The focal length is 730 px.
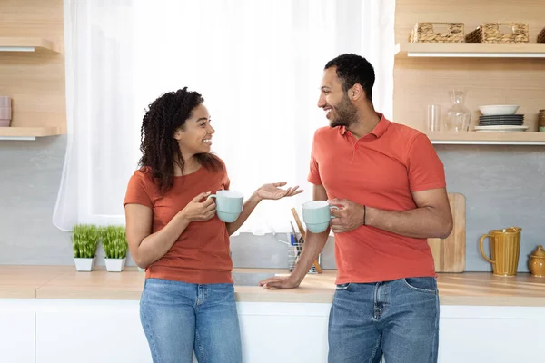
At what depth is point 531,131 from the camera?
2.92m

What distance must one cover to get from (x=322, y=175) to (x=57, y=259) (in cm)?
137

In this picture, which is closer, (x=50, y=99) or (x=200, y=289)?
(x=200, y=289)

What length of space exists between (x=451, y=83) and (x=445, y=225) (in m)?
1.01

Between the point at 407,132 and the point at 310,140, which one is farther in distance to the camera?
the point at 310,140

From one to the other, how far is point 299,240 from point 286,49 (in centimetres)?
76

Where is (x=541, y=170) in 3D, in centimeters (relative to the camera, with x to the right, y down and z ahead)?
(110, -5, 297)

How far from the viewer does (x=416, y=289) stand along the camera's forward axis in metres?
2.07

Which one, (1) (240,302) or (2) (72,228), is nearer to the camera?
(1) (240,302)

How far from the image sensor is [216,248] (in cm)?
220

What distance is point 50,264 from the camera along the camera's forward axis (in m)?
3.04

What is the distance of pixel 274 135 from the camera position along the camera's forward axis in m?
2.90

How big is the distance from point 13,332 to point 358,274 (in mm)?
1191

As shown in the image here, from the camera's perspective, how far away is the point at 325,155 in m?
2.22

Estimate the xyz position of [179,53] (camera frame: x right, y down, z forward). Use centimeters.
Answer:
(-37, -51, 289)

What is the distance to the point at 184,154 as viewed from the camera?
2.24 m

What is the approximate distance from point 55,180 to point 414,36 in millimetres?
1562

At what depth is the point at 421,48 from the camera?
265 cm

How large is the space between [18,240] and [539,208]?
7.07 ft

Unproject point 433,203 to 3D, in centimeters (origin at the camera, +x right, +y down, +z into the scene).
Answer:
(46, 6, 208)

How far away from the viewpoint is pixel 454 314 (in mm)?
2363
